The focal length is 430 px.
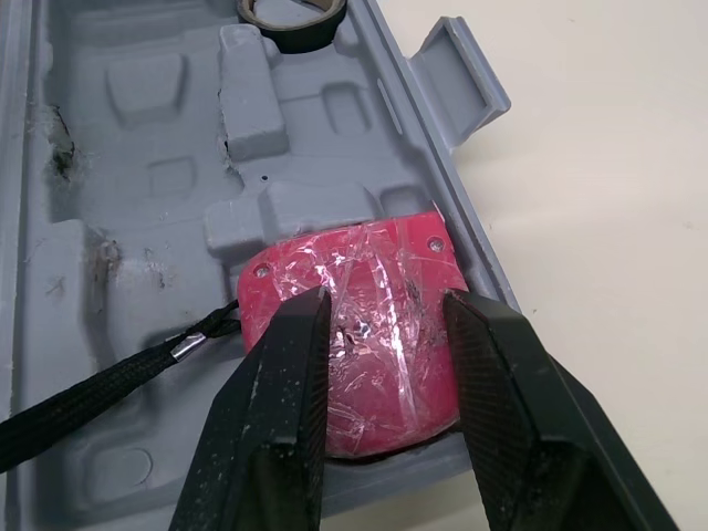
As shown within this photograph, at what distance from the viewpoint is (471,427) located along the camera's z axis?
3.26 inches

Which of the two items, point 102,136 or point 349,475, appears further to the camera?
point 102,136

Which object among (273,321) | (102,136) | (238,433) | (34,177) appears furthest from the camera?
(102,136)

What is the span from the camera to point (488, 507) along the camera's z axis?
0.248 feet

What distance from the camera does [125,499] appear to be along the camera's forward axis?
0.330 ft

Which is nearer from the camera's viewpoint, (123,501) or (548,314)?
(123,501)

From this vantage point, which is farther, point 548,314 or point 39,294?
point 548,314

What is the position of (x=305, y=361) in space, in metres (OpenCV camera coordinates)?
(-0.008, 0.015, 0.069)

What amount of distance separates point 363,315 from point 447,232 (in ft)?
0.108

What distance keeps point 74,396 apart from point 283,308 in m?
0.051

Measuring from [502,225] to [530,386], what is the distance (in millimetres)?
88

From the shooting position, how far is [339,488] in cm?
9.0

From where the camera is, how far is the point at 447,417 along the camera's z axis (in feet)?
0.308

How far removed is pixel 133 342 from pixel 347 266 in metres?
0.061

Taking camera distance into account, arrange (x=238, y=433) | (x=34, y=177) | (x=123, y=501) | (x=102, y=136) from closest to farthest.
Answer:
1. (x=238, y=433)
2. (x=123, y=501)
3. (x=34, y=177)
4. (x=102, y=136)

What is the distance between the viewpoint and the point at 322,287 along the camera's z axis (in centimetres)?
10.2

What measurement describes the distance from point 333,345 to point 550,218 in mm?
90

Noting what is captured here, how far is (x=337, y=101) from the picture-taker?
152 mm

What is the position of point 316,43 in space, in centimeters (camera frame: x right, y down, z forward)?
(-1.5, -8.4, 16.0)

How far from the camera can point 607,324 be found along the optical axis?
130mm

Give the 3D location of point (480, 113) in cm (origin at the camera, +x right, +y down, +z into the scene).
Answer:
(3.4, -4.2, 11.8)

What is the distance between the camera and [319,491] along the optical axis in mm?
72

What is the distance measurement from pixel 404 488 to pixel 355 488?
0.033 ft
